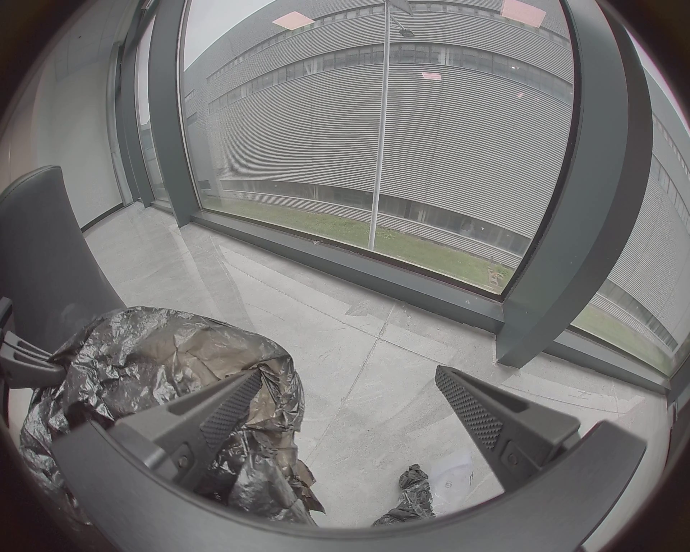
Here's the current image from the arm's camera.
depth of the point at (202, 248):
0.622 m
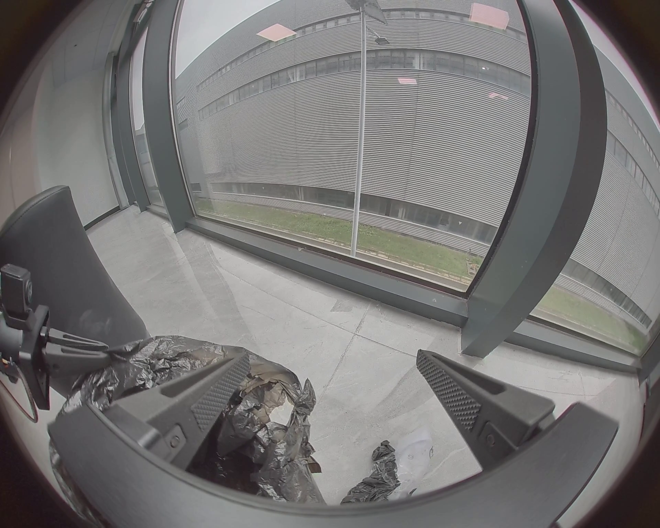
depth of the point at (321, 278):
0.535 m
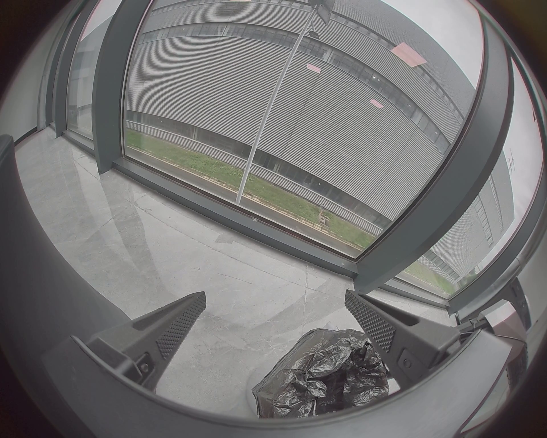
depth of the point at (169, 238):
0.443 m
